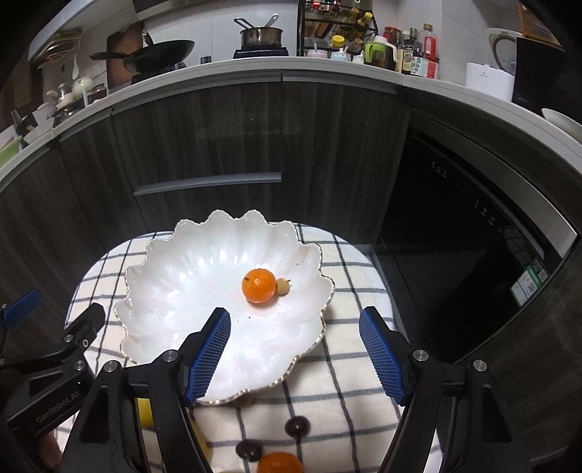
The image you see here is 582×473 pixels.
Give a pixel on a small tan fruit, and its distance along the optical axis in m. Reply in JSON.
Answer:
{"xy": [283, 286], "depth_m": 0.307}

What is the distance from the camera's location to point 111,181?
0.639 metres

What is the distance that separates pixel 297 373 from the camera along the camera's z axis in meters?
0.245

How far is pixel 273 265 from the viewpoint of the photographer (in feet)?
1.135

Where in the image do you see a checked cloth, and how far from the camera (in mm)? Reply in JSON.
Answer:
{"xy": [346, 400], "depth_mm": 217}

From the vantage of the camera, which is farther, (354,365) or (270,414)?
(354,365)

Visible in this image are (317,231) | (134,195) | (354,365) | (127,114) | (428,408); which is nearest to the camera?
(428,408)

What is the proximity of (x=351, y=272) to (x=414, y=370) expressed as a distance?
29.8 centimetres

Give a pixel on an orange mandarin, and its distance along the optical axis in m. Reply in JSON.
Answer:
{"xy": [259, 285], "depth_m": 0.284}

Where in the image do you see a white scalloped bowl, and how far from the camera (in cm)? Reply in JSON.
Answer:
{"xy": [204, 291], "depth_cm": 32.1}

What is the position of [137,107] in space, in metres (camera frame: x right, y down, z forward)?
(-0.509, -0.464, 0.479)

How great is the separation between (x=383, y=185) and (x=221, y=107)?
24.47 inches

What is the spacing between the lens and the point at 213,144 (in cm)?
62.8

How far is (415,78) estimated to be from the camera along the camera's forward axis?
42.0cm

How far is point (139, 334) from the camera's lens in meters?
0.225

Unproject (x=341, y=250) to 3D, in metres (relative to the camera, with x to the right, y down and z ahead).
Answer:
(0.083, -0.001, 0.397)

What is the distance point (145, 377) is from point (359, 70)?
0.735m

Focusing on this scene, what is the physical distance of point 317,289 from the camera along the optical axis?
275 mm

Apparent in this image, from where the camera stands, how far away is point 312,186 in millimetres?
768

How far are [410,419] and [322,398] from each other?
0.707ft

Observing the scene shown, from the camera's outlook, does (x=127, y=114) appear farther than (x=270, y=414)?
Yes
